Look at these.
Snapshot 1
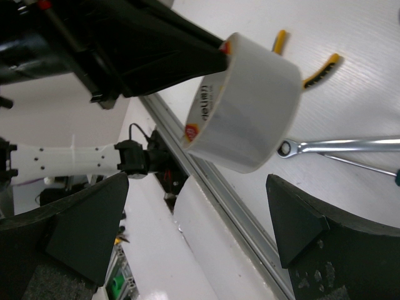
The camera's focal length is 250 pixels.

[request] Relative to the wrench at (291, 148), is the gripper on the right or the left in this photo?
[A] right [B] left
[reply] [B]
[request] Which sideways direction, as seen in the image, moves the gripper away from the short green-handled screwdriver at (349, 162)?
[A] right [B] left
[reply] [B]
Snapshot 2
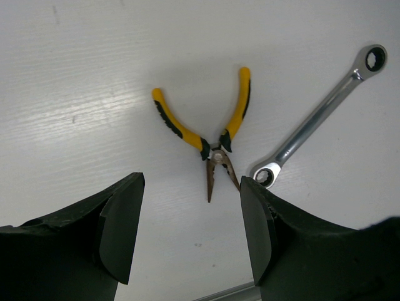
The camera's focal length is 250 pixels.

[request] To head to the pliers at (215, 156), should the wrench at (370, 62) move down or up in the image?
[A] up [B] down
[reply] [B]
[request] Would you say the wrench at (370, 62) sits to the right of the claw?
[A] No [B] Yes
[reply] [B]
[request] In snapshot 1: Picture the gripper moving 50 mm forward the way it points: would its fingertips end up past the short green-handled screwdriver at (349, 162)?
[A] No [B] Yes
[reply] [A]
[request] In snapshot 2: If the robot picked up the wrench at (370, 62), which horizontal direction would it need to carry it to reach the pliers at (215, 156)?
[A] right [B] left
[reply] [B]
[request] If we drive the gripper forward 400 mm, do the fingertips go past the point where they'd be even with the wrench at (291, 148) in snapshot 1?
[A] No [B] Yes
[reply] [B]
